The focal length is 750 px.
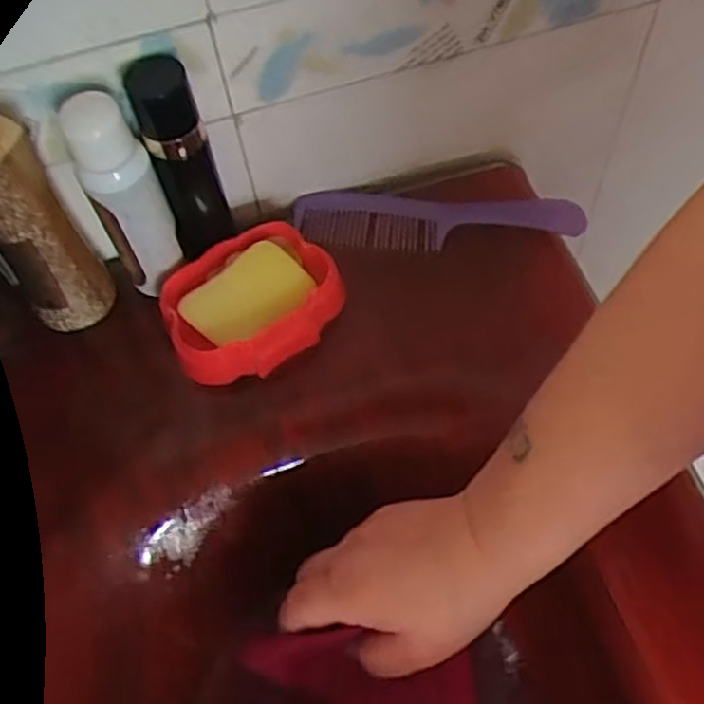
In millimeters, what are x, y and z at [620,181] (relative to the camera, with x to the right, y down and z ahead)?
(229, -145, 641)

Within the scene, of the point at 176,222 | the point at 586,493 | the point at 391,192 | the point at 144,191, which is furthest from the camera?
the point at 391,192

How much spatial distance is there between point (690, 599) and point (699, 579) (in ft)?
0.044

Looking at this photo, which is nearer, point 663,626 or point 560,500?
point 560,500

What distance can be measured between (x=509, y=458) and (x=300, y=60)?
269 mm

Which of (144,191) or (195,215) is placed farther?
(195,215)

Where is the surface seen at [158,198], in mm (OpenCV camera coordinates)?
(-120, -95, 469)

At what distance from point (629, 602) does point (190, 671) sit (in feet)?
0.897

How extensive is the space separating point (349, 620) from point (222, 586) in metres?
0.113

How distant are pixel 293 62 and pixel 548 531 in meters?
0.310

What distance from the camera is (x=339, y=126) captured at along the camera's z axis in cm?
51.9

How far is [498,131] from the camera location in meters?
0.573

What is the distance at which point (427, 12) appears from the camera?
1.531 feet

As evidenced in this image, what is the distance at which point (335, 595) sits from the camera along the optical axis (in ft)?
1.318

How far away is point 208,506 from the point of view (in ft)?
1.576

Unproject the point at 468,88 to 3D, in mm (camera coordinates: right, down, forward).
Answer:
(81, -184, 527)

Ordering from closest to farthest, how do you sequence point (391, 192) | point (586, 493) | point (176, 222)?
point (586, 493)
point (176, 222)
point (391, 192)

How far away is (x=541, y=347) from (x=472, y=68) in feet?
0.641

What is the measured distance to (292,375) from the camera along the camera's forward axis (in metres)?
0.512

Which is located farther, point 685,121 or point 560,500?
point 685,121

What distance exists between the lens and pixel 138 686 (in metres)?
0.453

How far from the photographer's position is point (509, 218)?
21.53 inches

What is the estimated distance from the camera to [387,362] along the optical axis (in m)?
0.521
